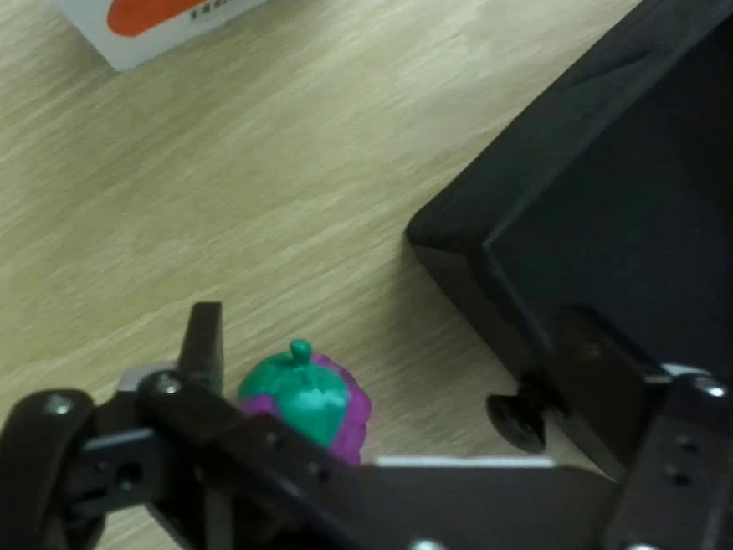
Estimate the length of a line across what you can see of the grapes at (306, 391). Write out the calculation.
True size ≈ 4.3 cm
Edge pixels: (255, 366), (367, 421)
Size in pixels = √((367 - 255)² + (421 - 366)²) = 125 px
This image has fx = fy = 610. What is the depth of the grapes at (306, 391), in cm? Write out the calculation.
Depth = focal length × true size / size in pixels = 610 × 4.3 / 125 = 21.0 cm
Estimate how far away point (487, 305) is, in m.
0.193
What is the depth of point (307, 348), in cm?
20.5
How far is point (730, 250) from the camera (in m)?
0.246
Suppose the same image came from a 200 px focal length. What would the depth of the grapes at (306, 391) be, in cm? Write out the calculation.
Depth = focal length × true size / size in pixels = 200 × 4.3 / 125 = 6.9 cm
